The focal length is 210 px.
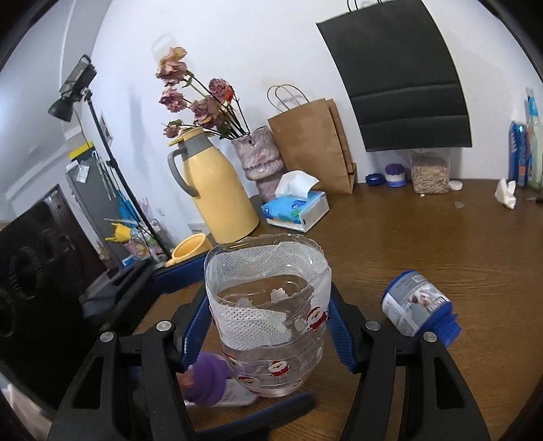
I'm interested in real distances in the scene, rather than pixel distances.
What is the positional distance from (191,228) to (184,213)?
0.121 m

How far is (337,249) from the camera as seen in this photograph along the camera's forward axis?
373mm

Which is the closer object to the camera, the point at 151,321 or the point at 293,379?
the point at 293,379

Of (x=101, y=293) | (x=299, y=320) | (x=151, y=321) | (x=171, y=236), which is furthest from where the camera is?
(x=171, y=236)

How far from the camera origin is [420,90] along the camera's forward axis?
24.2cm

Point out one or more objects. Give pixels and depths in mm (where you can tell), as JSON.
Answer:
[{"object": "yellow jug", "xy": [217, 190], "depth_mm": 491}, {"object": "table", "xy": [441, 244], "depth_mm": 262}, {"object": "blue-capped bottle", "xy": [421, 312], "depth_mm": 149}, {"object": "cup", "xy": [272, 315], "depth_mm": 79}, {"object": "purple-capped bottle", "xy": [210, 380]}]

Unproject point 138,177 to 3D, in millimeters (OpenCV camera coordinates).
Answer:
(-1094, -447, 1477)

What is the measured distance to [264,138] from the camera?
0.581 m

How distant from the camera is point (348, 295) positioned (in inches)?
10.99

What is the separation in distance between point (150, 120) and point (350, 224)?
1.175 meters

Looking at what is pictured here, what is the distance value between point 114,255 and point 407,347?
9.983 feet

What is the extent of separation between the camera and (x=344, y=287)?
29.5 cm

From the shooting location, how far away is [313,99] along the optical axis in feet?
1.612

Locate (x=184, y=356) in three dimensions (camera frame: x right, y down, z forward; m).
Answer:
(-0.033, 0.050, 0.067)

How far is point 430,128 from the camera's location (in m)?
0.274

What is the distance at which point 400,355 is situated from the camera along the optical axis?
6.0 cm

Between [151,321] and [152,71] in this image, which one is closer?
[151,321]

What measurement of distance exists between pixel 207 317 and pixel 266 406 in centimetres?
18.2
